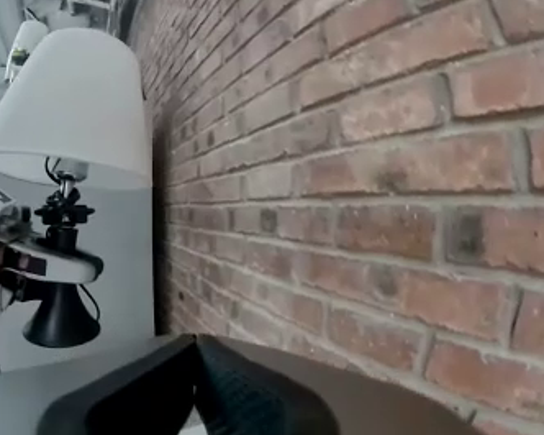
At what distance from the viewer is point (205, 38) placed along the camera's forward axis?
526mm

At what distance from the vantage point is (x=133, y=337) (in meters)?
0.63

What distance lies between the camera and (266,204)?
0.40 m

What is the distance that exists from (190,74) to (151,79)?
48.1 centimetres

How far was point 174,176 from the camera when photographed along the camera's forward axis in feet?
2.31

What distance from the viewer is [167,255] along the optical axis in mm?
758

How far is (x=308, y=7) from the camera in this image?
11.90 inches

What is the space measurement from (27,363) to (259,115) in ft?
2.81

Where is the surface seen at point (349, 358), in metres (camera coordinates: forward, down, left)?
(0.287, 0.167, -0.101)

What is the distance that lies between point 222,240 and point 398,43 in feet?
1.40

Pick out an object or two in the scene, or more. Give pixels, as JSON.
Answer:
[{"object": "shade", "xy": [74, 105]}]

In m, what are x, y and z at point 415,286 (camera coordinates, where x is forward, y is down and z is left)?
(0.238, 0.065, -0.142)

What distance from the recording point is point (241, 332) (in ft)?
1.49

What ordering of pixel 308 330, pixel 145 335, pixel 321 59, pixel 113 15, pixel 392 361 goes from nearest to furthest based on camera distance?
pixel 392 361 < pixel 321 59 < pixel 308 330 < pixel 145 335 < pixel 113 15

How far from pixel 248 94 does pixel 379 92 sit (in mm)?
243

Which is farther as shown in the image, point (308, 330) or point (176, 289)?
point (176, 289)

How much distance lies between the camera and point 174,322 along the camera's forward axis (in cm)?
73.3

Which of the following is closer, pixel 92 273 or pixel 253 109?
pixel 92 273
